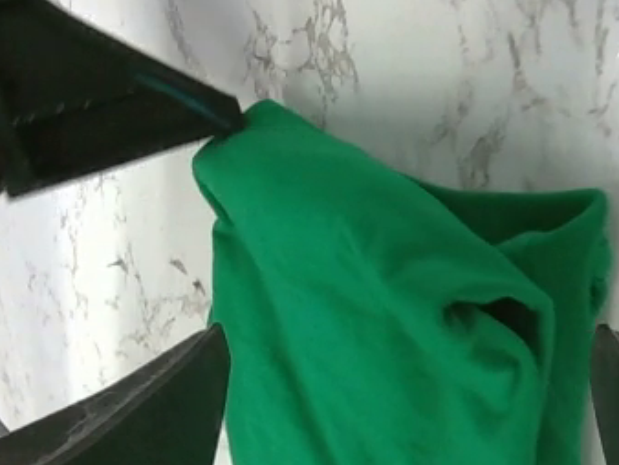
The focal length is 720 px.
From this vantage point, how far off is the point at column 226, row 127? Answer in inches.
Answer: 11.1 inches.
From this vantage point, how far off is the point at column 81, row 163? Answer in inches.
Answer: 10.5 inches.
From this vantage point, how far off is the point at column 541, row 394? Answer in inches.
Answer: 7.3 inches.
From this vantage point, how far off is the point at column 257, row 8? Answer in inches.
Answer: 11.7 inches.
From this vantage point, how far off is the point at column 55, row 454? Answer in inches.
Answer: 3.5 inches.
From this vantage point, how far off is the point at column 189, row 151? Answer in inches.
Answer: 14.2 inches.
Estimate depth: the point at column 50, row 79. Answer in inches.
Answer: 10.1 inches.
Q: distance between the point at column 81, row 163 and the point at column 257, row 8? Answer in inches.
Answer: 3.7 inches.
